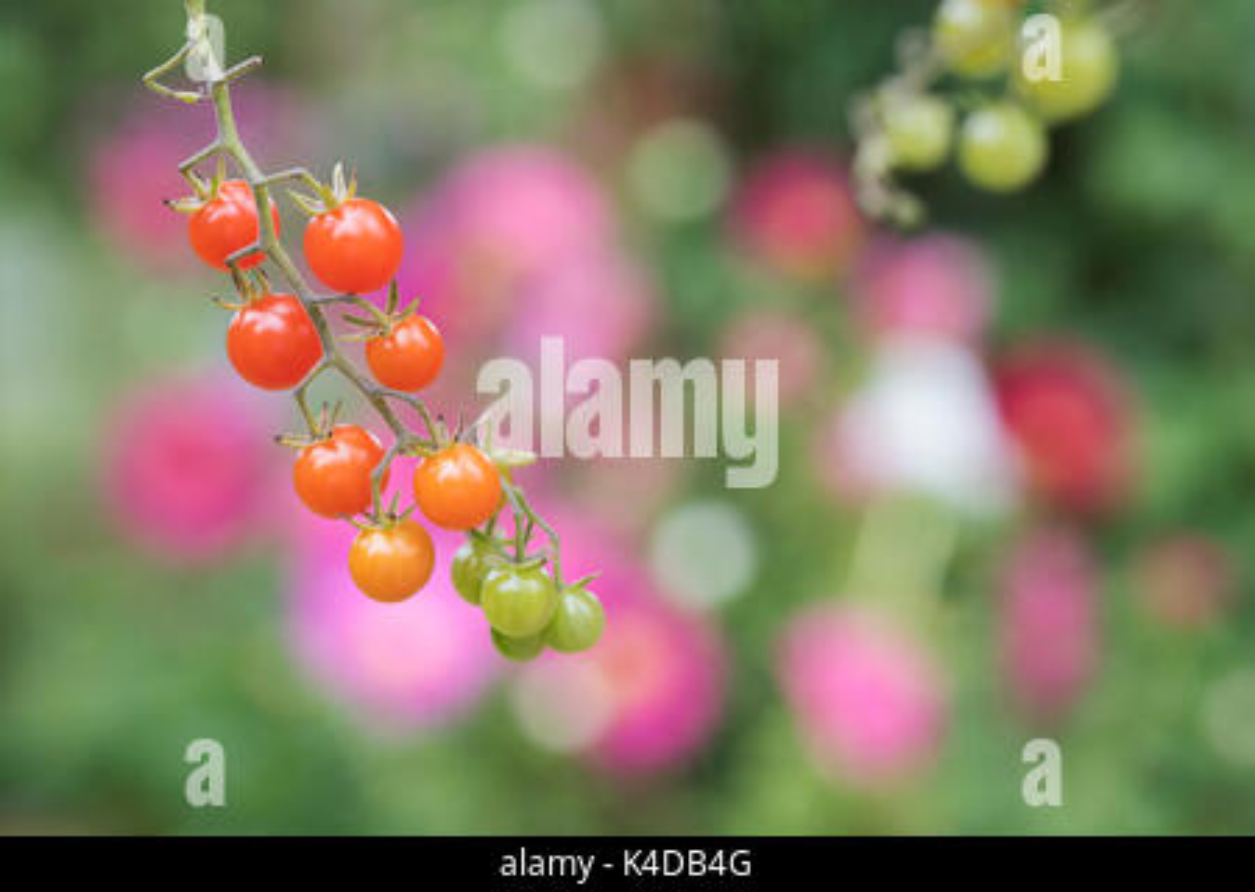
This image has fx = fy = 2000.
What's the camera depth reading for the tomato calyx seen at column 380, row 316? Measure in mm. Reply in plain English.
Looks like 368 millimetres.

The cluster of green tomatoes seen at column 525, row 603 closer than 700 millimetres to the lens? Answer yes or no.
Yes.

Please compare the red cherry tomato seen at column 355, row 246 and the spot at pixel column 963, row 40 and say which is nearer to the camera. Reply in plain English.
The red cherry tomato seen at column 355, row 246, I think.

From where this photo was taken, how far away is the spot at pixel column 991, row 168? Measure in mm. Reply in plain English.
Maybe 494 millimetres.

